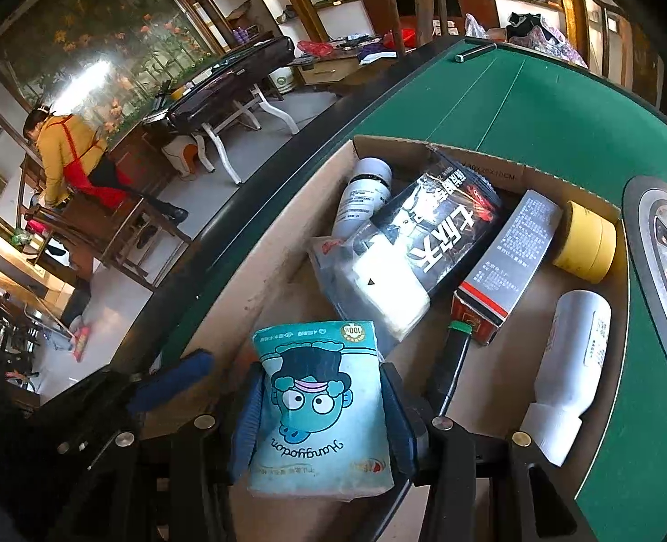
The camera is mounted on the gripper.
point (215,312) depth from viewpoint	0.152 m
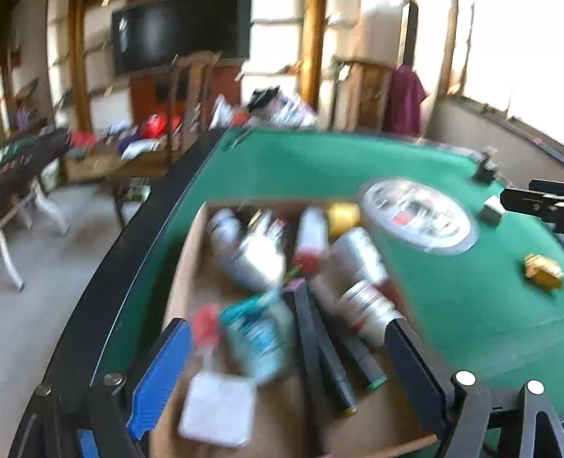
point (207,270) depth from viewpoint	0.297 m
